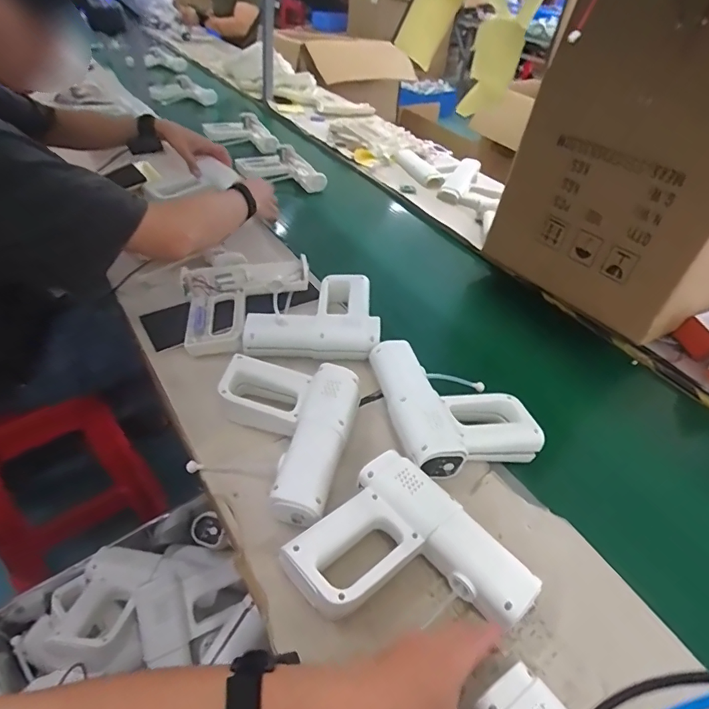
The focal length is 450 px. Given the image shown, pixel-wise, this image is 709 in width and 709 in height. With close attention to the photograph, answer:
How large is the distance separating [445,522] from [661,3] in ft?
2.513

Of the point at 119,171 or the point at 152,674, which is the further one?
the point at 119,171

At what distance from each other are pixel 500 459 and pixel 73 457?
3.955 feet

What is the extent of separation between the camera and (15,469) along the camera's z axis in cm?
122.0

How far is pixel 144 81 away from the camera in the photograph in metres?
2.210

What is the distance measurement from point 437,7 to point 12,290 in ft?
2.512

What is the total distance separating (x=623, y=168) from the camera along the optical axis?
72.3 centimetres

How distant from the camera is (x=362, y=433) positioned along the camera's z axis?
639mm

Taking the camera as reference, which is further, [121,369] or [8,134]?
[121,369]

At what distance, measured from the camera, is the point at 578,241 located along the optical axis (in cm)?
79.9

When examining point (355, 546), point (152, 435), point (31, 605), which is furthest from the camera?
point (152, 435)

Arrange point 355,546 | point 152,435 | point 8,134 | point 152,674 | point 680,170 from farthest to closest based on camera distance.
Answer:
1. point 152,435
2. point 680,170
3. point 8,134
4. point 355,546
5. point 152,674

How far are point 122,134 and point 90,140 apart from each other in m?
0.085

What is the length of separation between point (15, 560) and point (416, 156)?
1.553 meters

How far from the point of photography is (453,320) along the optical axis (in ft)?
3.795

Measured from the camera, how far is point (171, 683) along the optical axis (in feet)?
1.104

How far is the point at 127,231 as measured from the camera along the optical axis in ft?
2.064

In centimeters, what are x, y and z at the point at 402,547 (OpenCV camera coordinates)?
(5.1, 20.2, 47.6)

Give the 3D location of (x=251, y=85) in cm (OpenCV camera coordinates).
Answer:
(-44.6, -116.6, 197.5)

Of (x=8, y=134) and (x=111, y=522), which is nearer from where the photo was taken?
(x=8, y=134)

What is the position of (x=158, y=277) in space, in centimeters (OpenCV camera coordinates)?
(-38.5, -15.1, 89.1)

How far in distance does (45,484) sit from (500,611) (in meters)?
1.354

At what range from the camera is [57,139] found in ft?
3.219
